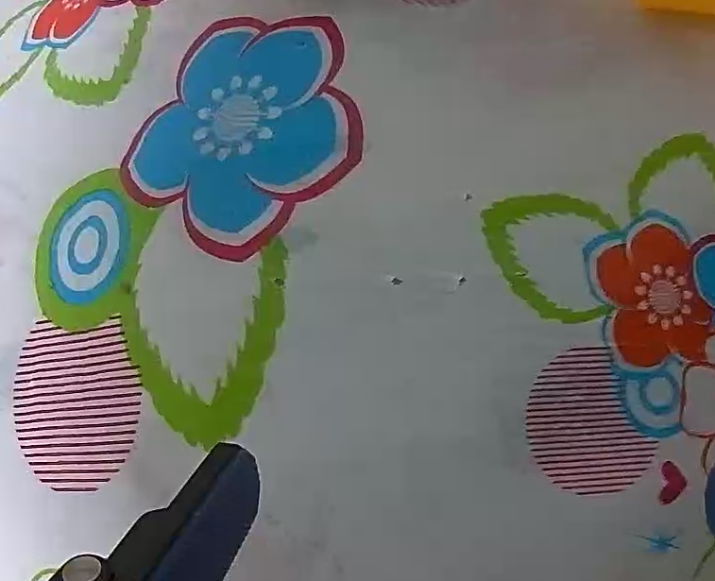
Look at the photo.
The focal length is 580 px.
How far is the spot at 355,58 from where the picture was taken? Use centimeters.
Answer:
approximately 18.3 cm
Given the spot at 11,433 and the spot at 368,410, return the one closer to the camera.
Answer:
the spot at 368,410
Say whether the spot at 60,189 is located less than 8.6 cm from the camera that shot this.
Answer:
no
Find the distance between the spot at 39,512 and the camera. Use centimeters.
Answer:
approximately 16.2 cm
need distance the spot at 60,189 to the spot at 355,58
Use centimeters.
Answer:
approximately 11.9 cm
What's the depth to the spot at 323,496? Use centimeters.
Answer:
approximately 14.3 cm
